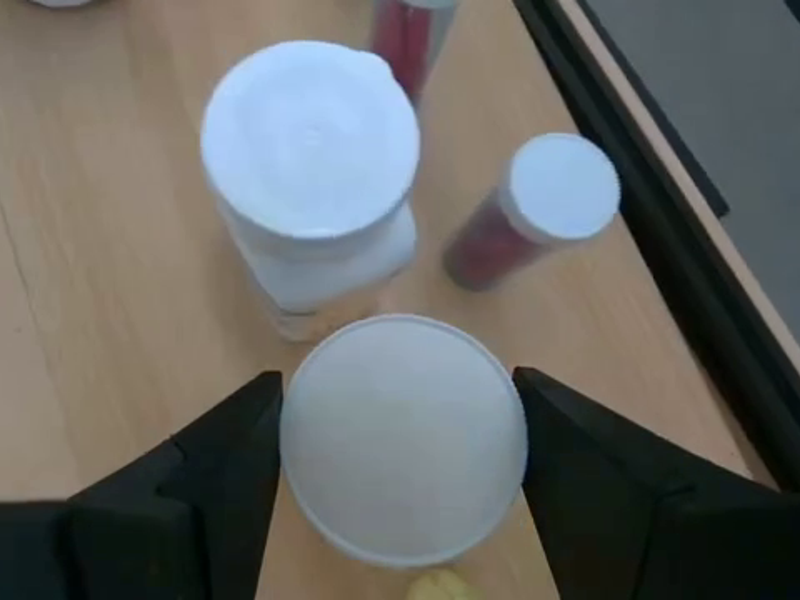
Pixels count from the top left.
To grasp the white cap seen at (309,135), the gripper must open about 3.9 centimetres.
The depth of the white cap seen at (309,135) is 9.6 centimetres.
